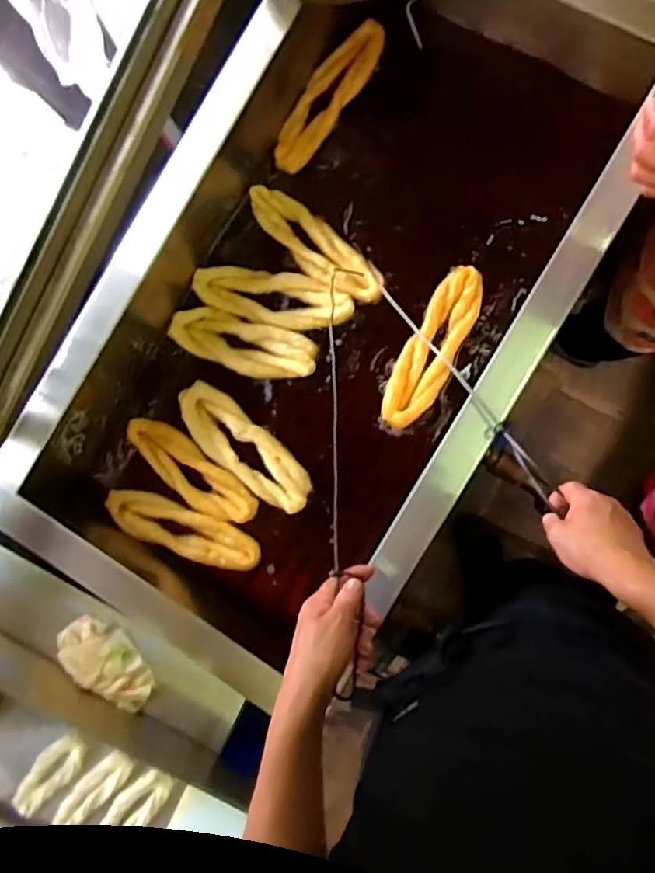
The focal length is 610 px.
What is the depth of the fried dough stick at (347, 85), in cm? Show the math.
Opposite edges: (380, 23), (275, 166)
Actual span ≈ 28.2 cm
Span in pixels = √((380 - 275)² + (166 - 23)²) = 177 px
Distance from the camera = focal length · actual span / span in pixels = 610 · 28.2 / 177 = 97.2 cm
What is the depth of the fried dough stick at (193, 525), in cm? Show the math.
Opposite edges: (106, 500), (259, 561)
Actual span ≈ 26.0 cm
Span in pixels = √((259 - 106)² + (561 - 500)²) = 165 px
Distance from the camera = focal length · actual span / span in pixels = 610 · 26.0 / 165 = 96.1 cm
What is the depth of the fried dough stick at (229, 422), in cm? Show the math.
Opposite edges: (180, 392), (305, 504)
Actual span ≈ 26.0 cm
Span in pixels = √((305 - 180)² + (504 - 392)²) = 168 px
Distance from the camera = focal length · actual span / span in pixels = 610 · 26.0 / 168 = 94.4 cm
